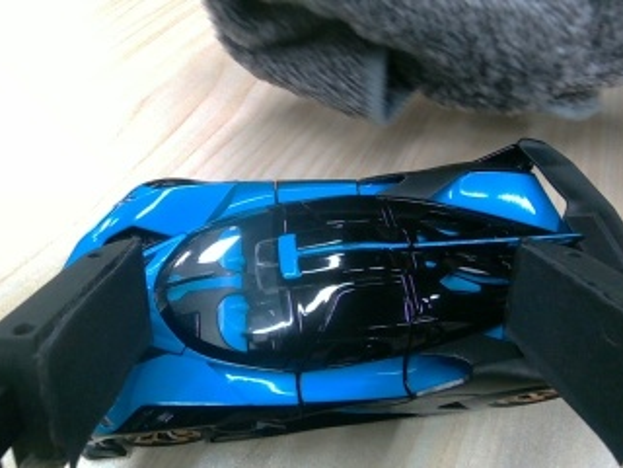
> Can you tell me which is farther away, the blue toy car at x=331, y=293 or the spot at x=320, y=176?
The spot at x=320, y=176.
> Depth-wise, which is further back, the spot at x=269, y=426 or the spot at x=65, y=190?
The spot at x=65, y=190.
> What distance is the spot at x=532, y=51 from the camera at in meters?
About 0.119 m.
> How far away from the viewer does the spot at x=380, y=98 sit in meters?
About 0.128 m.
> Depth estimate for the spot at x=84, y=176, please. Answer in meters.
About 0.147 m.
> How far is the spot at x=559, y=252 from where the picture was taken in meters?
About 0.081 m.
